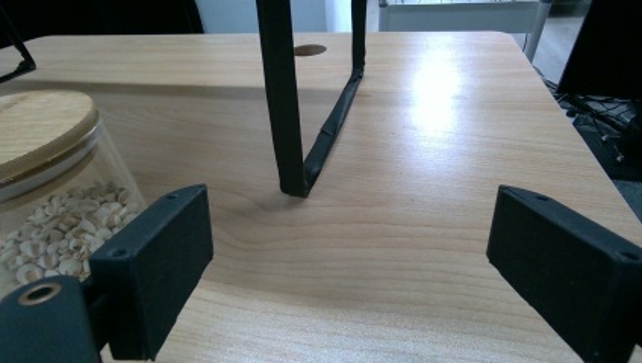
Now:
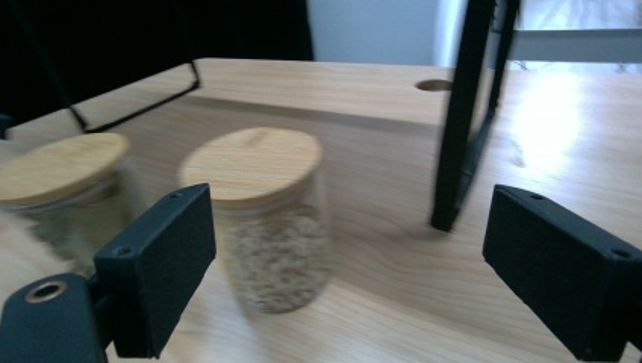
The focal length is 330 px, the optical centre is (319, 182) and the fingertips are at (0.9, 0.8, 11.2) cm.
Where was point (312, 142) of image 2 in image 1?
[87, 104]
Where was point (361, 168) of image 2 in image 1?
[217, 141]
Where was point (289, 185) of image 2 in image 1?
[23, 158]
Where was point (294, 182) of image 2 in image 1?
[35, 151]
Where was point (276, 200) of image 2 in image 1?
[18, 178]
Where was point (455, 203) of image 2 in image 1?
[311, 166]
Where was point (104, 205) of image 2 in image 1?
out of view
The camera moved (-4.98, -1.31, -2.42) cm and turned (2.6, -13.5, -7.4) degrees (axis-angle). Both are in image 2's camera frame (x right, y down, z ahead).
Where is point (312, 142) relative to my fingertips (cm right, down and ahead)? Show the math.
In image 1: (87, 104)
Lens distortion: small
With the camera's turn undone = (87, 104) rotated by (-2.6, 13.5, 7.4) degrees = (199, 107)
Parallax in x = 199 - 312 = -113 px
Pixels from centre = 199 - 319 = -120 px
Depth = (focal length * move right - pixels from centre * move ahead) / parallax = (330 * (-4.98) - (-120) * (-2.42)) / (-113) = (-1643.4 - 290.4) / (-113) = -1933.8 / (-113) = 17.1 cm
Right of the camera = (x - centre x) * depth / focal length = (312 - 319) * 17.1 / 330 = -0.4 cm
Down from the camera = (y - centre y) * depth / focal length = (142 - 182) * 17.1 / 330 = -2.1 cm
From the fingertips = (right, down, depth) - fingertips = (-0.4, -2.1, 17.1) - (0.9, 0.8, 11.2) = (-1.3, -2.9, 5.9) cm
If I closed now, would that point be between the fingertips? no
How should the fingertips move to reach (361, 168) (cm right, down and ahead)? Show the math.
In image 1: (217, 141)
Lens distortion: small
With the camera's turn undone = (217, 141) rotated by (-2.6, 13.5, 7.4) degrees = (303, 150)
Parallax in x = 303 - 361 = -58 px
Pixels from centre = 303 - 319 = -16 px
Depth = (focal length * move right - pixels from centre * move ahead) / parallax = (330 * (-4.98) - (-16) * (-2.42)) / (-58) = (-1643.4 - 38.72) / (-58) = -1682.12 / (-58) = 29.0 cm
Right of the camera = (x - centre x) * depth / focal length = (361 - 319) * 29.0 / 330 = 3.7 cm
Down from the camera = (y - centre y) * depth / focal length = (168 - 182) * 29.0 / 330 = -1.2 cm
From the fingertips = (right, down, depth) - fingertips = (3.7, -1.2, 29.0) - (0.9, 0.8, 11.2) = (2.8, -2.0, 17.8) cm
If I closed now, would that point be between the fingertips? no
